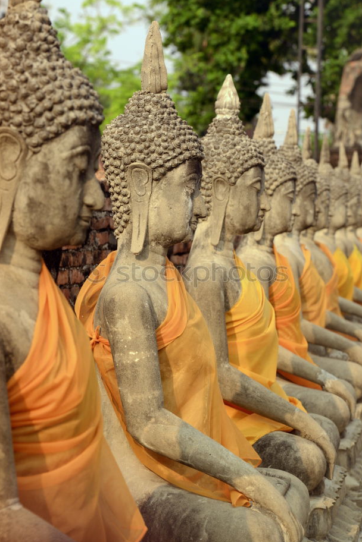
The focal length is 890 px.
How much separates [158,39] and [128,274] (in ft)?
3.62

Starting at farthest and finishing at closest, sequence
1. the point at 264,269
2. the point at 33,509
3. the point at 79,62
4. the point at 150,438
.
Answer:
the point at 79,62 → the point at 264,269 → the point at 150,438 → the point at 33,509

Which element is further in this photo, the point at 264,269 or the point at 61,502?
the point at 264,269

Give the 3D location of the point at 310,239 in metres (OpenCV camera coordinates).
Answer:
(1.27, -0.31, 8.69)

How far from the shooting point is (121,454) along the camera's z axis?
383 centimetres

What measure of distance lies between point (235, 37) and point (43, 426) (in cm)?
2122

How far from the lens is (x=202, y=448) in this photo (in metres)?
3.55

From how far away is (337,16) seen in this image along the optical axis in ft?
88.3

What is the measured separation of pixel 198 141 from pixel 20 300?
5.44 ft

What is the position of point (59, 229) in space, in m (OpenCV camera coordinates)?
(-0.37, -0.13, 2.74)

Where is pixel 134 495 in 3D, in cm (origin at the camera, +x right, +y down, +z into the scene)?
(-19, 93, 367)

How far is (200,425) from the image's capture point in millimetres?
3918

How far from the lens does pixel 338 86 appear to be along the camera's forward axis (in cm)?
2892

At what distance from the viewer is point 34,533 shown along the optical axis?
2.43 m

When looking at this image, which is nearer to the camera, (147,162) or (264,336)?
(147,162)

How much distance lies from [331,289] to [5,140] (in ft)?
19.9

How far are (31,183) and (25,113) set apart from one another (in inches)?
8.3

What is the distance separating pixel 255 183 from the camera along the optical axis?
5203 millimetres

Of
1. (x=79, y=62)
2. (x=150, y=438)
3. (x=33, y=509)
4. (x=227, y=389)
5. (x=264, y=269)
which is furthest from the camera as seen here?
(x=79, y=62)

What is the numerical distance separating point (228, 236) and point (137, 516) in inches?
98.4

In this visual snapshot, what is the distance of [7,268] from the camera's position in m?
2.71

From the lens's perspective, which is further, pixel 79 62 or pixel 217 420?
pixel 79 62

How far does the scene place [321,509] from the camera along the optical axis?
4844mm
